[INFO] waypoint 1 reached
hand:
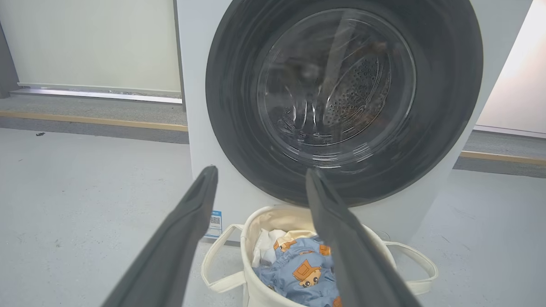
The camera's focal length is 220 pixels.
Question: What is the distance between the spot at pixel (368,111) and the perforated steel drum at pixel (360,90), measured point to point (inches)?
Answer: 2.0 inches

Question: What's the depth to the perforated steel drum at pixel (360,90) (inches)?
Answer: 18.4 inches

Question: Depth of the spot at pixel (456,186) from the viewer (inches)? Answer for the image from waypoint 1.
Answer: 42.8 inches

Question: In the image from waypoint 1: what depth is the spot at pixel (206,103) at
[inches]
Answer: 17.4 inches

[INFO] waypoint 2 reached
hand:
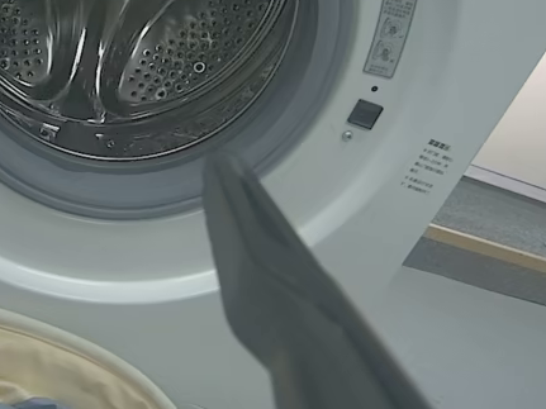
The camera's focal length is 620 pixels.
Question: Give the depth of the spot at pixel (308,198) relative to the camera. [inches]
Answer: 22.8 inches

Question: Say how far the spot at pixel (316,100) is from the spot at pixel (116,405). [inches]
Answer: 12.5 inches

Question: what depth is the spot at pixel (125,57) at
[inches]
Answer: 31.2 inches

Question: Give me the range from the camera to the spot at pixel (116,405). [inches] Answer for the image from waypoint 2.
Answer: 22.6 inches

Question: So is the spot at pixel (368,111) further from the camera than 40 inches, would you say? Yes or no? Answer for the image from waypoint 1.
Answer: no

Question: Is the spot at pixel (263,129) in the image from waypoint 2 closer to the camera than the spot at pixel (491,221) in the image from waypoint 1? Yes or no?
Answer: yes

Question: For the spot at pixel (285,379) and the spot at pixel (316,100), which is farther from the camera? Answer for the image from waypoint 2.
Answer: the spot at pixel (316,100)

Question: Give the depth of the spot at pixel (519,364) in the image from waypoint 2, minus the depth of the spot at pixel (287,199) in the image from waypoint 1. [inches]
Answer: 33.7 inches

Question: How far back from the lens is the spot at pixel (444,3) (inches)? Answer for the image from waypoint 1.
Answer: 12.6 inches

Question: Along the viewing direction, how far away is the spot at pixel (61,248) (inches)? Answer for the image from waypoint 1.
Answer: 24.7 inches

